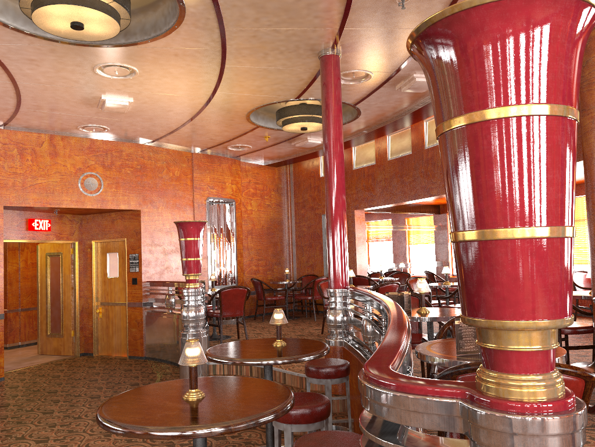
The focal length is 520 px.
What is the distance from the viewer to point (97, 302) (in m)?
8.98

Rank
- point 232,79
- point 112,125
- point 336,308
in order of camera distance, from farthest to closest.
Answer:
1. point 112,125
2. point 232,79
3. point 336,308

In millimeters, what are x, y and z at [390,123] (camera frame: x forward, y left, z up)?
(7824, -1416, 1631)

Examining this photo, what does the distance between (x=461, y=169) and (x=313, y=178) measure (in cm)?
1000

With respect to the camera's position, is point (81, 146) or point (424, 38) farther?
point (81, 146)

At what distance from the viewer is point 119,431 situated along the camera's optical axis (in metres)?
1.92

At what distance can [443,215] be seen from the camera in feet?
38.2

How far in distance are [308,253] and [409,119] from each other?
4.29 meters

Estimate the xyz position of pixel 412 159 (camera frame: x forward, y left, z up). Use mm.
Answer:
(8616, -1919, 1184)

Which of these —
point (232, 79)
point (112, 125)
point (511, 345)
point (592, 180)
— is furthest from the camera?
point (112, 125)

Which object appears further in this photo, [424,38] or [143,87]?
[143,87]

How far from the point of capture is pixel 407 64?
5550mm

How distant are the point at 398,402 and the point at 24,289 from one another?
1076 centimetres

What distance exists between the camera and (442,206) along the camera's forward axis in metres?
11.7

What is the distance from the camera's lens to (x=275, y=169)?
1125 cm

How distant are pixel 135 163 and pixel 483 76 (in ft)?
26.8

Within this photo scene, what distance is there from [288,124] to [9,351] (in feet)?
22.9

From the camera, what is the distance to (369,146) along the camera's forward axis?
31.9 ft

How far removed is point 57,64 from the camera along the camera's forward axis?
5247 millimetres

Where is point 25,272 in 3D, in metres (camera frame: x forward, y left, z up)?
(10.29, 5.44, -0.83)

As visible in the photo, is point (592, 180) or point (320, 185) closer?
point (592, 180)

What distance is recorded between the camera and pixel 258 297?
9788 millimetres

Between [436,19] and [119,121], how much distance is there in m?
7.10
